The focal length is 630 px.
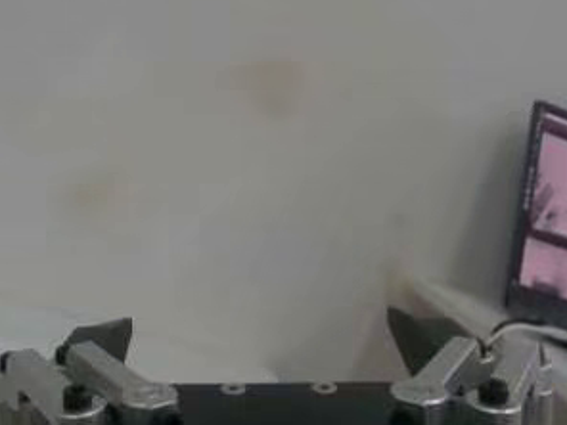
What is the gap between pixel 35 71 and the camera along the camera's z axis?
64.2 centimetres

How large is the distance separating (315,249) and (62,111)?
0.336 m

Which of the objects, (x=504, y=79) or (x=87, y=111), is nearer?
(x=87, y=111)

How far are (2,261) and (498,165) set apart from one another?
23.96 inches

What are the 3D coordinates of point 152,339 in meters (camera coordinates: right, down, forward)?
(-0.152, 0.146, 0.723)

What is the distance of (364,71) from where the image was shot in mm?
743

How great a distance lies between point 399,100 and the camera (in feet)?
2.506

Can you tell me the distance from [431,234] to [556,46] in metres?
0.282

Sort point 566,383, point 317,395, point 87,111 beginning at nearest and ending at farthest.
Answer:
1. point 317,395
2. point 566,383
3. point 87,111

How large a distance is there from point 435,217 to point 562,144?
17.2 centimetres

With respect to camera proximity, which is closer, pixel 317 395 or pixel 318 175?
pixel 317 395

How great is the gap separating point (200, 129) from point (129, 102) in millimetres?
84

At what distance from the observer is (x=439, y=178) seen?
80.1cm

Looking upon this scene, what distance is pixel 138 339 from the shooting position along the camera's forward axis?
0.708m

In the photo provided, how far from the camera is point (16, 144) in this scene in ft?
2.138

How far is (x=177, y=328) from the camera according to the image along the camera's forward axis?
2.452ft

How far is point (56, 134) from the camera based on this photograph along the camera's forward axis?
2.170ft

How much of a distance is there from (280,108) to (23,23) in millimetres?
293

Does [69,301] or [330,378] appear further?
[330,378]

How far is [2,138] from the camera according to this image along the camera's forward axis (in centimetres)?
64.7

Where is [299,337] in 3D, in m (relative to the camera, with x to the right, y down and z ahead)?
(0.018, 0.154, 0.795)

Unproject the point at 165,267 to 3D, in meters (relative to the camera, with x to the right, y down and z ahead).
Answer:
(-0.137, 0.063, 0.728)

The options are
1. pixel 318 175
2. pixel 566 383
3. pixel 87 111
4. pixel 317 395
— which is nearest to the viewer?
pixel 317 395
